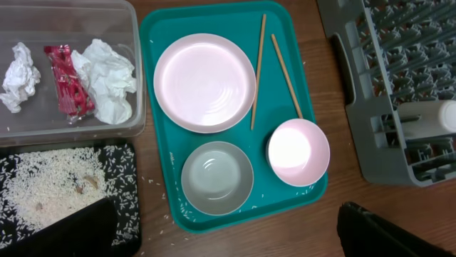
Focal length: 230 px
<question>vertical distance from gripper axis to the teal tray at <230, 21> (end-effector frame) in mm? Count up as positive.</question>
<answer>63</answer>
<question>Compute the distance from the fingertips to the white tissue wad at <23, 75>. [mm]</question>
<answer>421</answer>
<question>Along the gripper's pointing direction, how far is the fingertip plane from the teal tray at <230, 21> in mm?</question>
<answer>440</answer>
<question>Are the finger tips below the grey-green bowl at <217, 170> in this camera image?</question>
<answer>yes</answer>
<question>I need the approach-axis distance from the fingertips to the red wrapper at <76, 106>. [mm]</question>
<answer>275</answer>
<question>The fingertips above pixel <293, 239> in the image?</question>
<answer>yes</answer>
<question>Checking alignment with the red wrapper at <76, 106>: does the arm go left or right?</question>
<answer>left</answer>
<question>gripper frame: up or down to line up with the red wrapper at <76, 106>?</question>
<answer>down</answer>
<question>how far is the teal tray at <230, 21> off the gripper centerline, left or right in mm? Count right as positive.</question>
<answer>4</answer>
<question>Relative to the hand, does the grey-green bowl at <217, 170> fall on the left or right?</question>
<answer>left</answer>
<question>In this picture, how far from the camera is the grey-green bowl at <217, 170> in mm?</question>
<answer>421</answer>
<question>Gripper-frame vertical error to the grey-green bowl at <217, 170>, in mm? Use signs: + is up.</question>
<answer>-181</answer>
